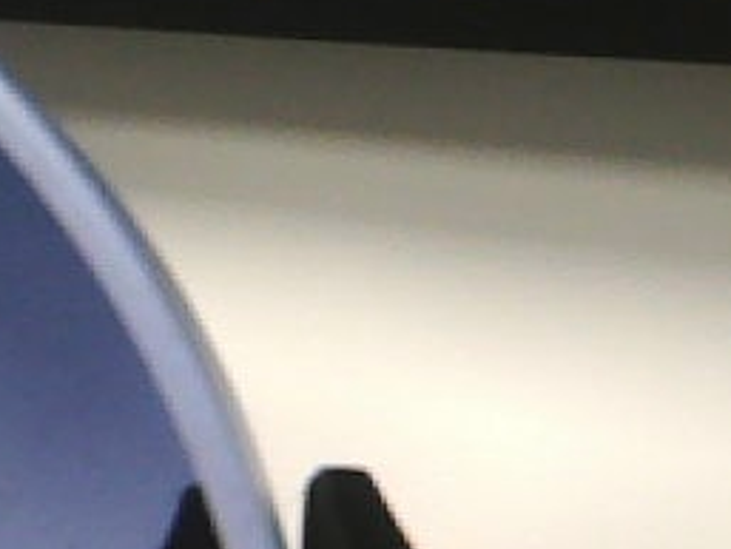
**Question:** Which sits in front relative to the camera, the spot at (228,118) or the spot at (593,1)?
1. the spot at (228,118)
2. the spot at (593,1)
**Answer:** 2

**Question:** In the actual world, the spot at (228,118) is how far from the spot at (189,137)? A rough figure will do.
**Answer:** 13 mm

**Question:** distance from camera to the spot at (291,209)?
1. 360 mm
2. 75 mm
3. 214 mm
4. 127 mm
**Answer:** 1

